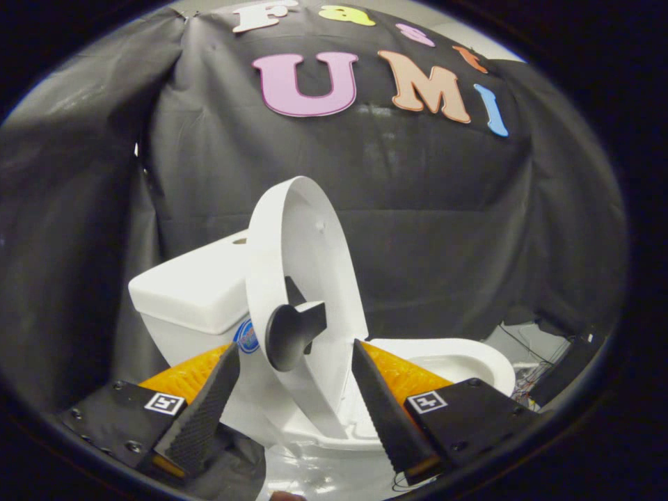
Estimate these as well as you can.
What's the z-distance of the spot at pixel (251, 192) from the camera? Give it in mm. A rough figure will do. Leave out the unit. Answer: 560
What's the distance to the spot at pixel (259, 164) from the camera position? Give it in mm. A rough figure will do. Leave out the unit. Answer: 546
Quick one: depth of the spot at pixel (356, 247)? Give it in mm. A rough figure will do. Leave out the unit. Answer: 655
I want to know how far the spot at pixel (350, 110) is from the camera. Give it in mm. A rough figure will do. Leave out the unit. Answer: 532
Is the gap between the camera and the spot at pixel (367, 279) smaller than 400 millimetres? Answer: no
